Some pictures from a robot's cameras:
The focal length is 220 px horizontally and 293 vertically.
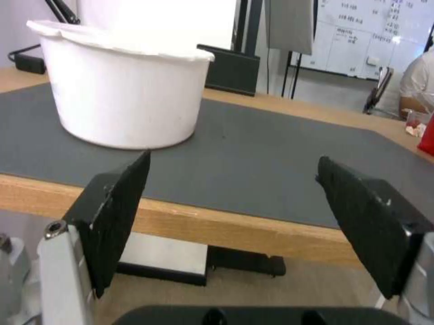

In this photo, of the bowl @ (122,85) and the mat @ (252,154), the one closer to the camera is the bowl.
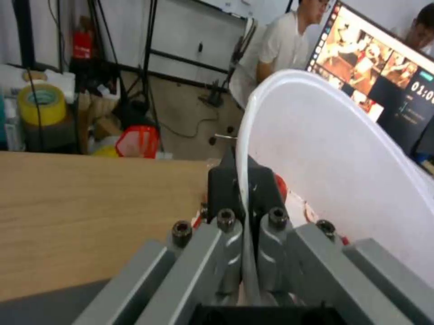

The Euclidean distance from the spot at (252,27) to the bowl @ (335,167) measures 1953 mm.
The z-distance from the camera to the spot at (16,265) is 348 mm.
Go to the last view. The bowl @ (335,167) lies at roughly 224 mm from the camera.
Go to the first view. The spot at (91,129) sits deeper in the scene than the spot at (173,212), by 51 mm.
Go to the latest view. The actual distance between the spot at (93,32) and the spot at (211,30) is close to 1351 mm.
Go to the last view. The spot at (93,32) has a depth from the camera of 2213 mm.
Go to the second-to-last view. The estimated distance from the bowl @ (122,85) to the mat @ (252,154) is 188 mm.
